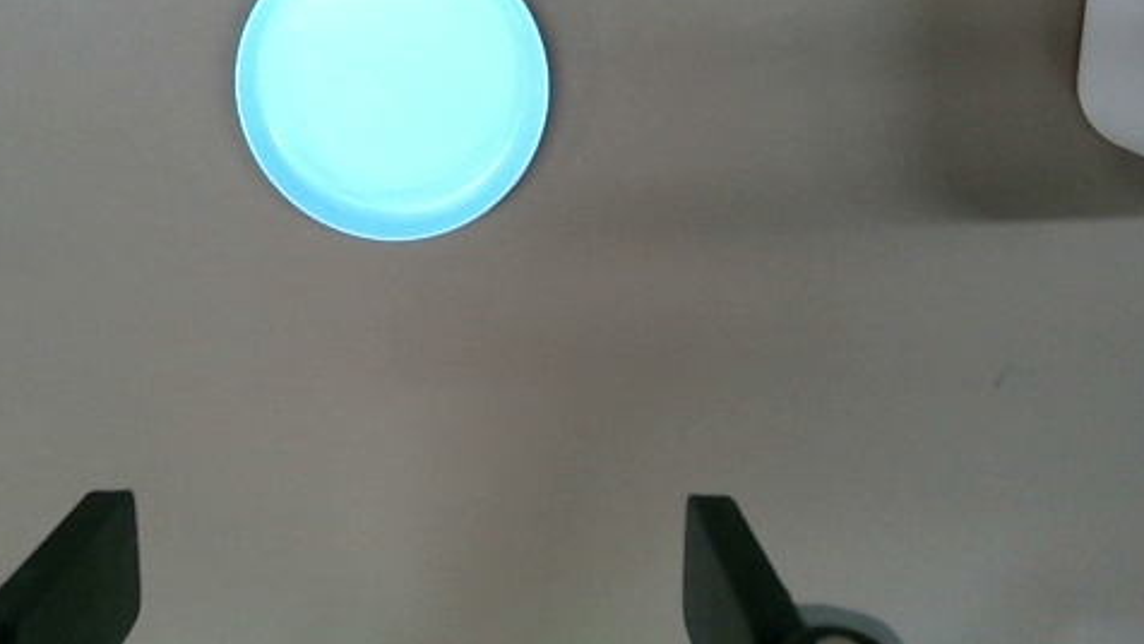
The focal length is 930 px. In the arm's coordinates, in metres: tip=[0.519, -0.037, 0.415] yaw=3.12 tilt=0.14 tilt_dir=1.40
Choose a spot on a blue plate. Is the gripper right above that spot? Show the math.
Blue plate: pixel (392, 85)
Going straight down, the gripper lands at: (465, 143)
Gap right in the picture ≈ -0.043 m
Gap up in the picture ≈ 0.036 m
Picture right, in the arm's axes = (cos(yaw), sin(yaw)) = (cos(3.12), sin(3.12)) = (-1.000, 0.022)
Picture up, in the arm's axes = (-sin(yaw), cos(yaw)) = (-0.022, -1.000)
Move = gap right × picture right + gap up × picture up = -0.043 × (-1.000, 0.022) + 0.036 × (-0.022, -1.000) = (0.042, -0.037) m
New position = tip + move = (0.519, -0.037) + (0.042, -0.037) = (0.561, -0.074) m
Length of the move = √(0.042² + (-0.037)²) = 0.056 m
Lined up (within 0.02 m)? 0.056 ≥ 0.02, so no
